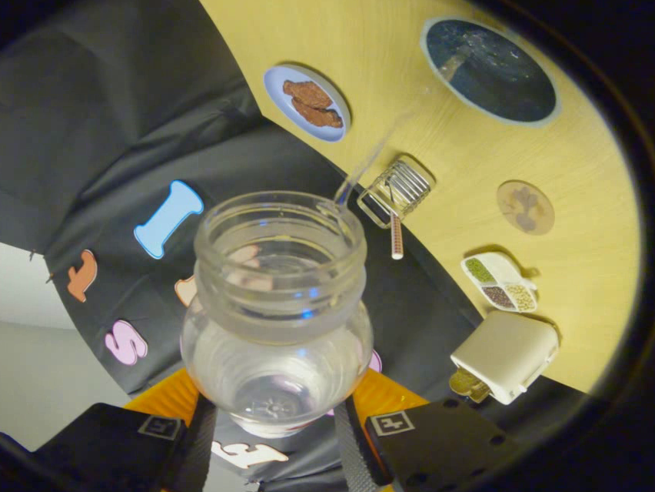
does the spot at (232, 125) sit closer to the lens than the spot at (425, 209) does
nope

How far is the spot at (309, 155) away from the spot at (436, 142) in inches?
~19.6 inches

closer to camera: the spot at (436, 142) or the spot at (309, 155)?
the spot at (436, 142)

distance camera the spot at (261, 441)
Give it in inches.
~25.7 inches

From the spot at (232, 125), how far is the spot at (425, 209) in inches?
~27.2 inches

